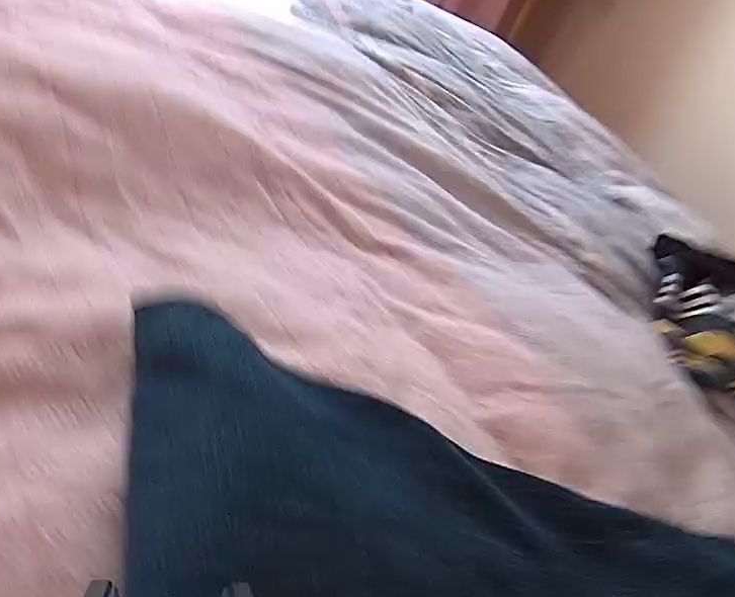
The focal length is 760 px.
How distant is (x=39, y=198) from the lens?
352 millimetres

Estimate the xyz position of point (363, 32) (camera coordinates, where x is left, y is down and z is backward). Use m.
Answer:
(-0.010, -0.368, -1.009)

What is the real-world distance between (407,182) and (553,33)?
1.890 metres

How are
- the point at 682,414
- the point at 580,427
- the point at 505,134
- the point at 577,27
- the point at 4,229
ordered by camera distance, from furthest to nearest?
1. the point at 577,27
2. the point at 505,134
3. the point at 682,414
4. the point at 580,427
5. the point at 4,229

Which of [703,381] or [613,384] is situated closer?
[613,384]

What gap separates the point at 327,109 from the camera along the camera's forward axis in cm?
64.7

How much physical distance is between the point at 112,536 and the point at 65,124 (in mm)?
276

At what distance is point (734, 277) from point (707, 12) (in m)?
1.465

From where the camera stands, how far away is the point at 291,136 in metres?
0.565

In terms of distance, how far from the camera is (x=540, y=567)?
0.259 metres

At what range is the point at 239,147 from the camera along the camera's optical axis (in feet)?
1.598

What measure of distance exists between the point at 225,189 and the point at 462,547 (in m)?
0.282

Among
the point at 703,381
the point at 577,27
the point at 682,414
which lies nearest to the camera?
the point at 682,414

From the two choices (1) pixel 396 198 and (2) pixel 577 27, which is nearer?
(1) pixel 396 198

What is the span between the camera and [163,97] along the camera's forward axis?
1.571 feet

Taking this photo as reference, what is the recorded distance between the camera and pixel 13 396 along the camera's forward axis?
0.778 feet

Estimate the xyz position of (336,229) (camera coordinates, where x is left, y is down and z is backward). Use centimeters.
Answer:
(1.9, -4.5, -49.2)

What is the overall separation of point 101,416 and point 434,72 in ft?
2.701

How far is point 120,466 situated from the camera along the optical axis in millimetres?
234

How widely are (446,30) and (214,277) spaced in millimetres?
1047

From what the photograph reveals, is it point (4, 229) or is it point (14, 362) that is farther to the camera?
point (4, 229)

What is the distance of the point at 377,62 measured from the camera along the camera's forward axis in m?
0.907

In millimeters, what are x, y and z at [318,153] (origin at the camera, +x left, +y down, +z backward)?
(34, -109, -559)
